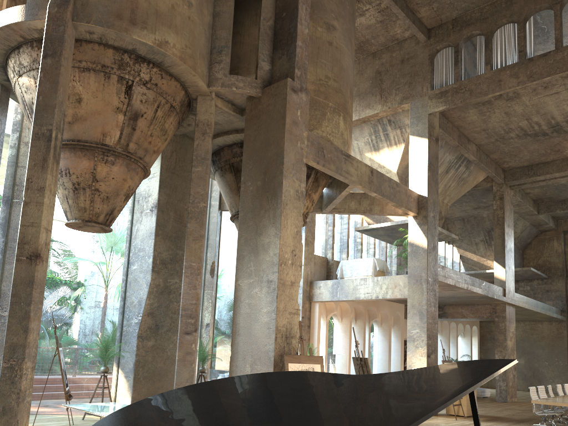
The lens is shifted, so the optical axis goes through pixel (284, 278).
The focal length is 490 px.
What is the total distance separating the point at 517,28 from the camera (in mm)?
13104

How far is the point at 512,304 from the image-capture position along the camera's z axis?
63.9 ft

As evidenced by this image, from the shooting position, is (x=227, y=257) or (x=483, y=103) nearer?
(x=483, y=103)

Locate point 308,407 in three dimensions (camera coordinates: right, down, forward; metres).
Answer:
(0.07, 0.39, 1.50)

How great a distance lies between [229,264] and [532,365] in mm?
38109

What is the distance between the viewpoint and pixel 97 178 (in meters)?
8.49

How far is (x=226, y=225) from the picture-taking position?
191 ft

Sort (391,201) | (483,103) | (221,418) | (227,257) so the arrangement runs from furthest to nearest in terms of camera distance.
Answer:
(227,257) > (483,103) > (391,201) > (221,418)

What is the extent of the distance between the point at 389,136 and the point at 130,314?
34.2 ft

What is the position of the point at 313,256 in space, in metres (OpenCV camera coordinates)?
(1.04, -0.80, 17.42)

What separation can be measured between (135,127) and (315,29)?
5.44 metres

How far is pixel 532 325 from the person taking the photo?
2700 centimetres

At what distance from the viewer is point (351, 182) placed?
11.8 meters

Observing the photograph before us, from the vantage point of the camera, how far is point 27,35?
7.73 metres

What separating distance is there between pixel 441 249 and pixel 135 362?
1942cm

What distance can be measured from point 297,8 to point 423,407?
9.54 meters

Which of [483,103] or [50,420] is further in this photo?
[483,103]

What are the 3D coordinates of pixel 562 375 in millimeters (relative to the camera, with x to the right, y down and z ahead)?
(14670, 5080, 25707)

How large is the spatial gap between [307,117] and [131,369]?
251 inches

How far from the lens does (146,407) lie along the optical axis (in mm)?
1765

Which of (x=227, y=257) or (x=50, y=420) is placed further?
(x=227, y=257)

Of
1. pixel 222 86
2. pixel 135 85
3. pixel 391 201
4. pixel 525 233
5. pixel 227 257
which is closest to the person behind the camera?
pixel 135 85

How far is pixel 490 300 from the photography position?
61.5 ft
